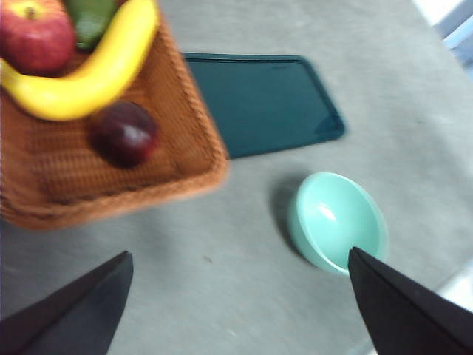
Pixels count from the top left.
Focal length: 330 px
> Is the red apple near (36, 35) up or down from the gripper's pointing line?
Up.
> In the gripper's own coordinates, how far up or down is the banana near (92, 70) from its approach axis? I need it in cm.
5.4 centimeters up.
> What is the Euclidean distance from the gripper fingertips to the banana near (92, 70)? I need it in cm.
Approximately 28.6 centimeters.
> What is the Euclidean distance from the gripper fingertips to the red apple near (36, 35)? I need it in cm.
Approximately 29.0 centimeters.
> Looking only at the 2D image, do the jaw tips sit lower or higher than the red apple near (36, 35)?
Lower.
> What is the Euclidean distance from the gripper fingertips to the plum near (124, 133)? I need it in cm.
Approximately 21.7 centimeters.
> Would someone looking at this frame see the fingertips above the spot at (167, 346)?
Yes.
